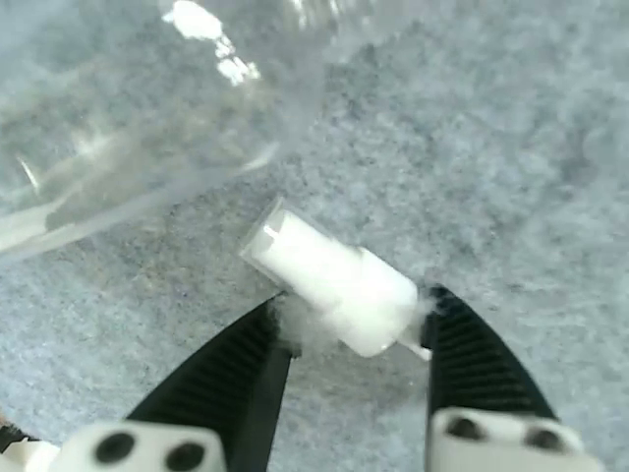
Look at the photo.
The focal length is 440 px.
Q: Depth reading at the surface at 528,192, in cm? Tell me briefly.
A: Roughly 9.9 cm.
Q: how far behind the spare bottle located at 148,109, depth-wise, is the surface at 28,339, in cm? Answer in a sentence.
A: That's about 5.8 cm.
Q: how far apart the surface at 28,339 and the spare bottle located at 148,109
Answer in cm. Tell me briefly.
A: Best guess: 11.2 cm.
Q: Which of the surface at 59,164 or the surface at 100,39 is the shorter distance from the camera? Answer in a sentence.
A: Pretty sure it's the surface at 100,39.
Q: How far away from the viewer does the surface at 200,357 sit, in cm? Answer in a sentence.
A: That's 9.9 cm.
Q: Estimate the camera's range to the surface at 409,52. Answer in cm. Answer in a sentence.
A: It's 8.9 cm away.
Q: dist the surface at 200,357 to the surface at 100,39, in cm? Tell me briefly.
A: About 7.5 cm apart.
